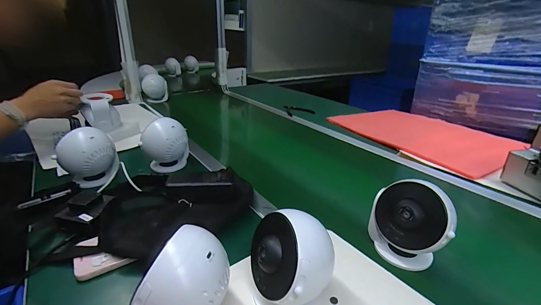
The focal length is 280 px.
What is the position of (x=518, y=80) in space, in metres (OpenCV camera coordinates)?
(0.787, -0.227, 0.883)

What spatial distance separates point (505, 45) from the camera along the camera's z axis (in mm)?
893

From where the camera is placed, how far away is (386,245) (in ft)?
1.50

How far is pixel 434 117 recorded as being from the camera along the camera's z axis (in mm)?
1097

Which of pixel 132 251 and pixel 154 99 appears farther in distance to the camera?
pixel 154 99

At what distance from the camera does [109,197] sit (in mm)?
510

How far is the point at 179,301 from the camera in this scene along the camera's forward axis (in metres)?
0.27

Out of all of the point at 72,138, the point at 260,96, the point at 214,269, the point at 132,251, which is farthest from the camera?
the point at 260,96

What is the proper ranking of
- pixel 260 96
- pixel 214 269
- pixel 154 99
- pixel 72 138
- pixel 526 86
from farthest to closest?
pixel 260 96 → pixel 154 99 → pixel 526 86 → pixel 72 138 → pixel 214 269

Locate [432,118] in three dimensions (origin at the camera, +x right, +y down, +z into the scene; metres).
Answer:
(0.643, -0.135, 1.100)

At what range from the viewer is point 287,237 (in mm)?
321

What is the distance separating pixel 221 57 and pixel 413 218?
3.973ft

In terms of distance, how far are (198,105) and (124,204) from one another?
91.8 centimetres

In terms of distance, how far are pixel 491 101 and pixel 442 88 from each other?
0.16 m

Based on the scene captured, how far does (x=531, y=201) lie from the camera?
590mm

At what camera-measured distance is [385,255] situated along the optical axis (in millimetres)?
446

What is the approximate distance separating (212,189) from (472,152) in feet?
2.52

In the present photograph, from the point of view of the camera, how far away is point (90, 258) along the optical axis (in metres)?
0.41

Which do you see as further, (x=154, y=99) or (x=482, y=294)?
(x=154, y=99)

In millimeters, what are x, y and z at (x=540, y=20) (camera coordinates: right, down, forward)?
(786, -383, 810)

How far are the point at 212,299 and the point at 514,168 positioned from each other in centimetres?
73.3

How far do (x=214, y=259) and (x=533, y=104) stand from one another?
1.08m

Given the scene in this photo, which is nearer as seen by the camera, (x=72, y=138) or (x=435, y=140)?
(x=72, y=138)
